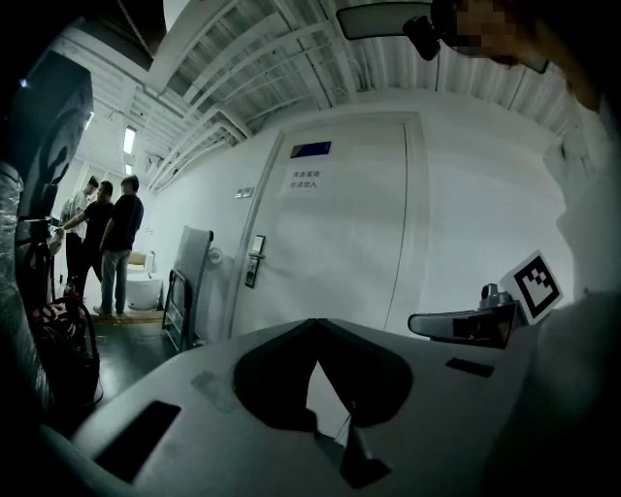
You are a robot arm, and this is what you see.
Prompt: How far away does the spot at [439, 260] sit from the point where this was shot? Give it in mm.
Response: 509

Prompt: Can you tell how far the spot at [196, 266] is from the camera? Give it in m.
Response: 0.894

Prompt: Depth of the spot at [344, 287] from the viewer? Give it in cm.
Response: 64.8

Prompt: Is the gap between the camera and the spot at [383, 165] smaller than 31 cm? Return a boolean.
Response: false

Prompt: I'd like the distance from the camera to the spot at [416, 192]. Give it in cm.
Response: 59.5

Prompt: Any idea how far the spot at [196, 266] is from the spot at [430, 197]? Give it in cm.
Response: 147.9

